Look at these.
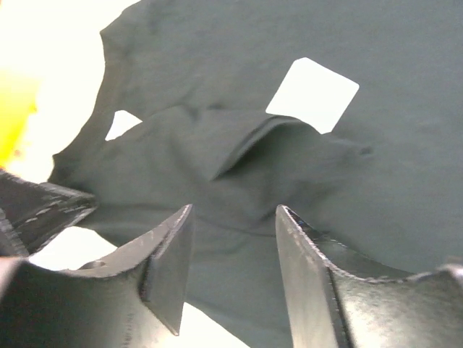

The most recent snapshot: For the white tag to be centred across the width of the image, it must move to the left.
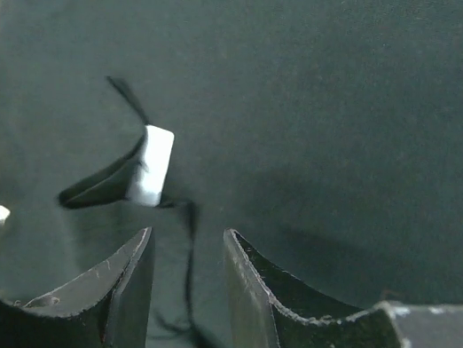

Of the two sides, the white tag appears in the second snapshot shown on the left.
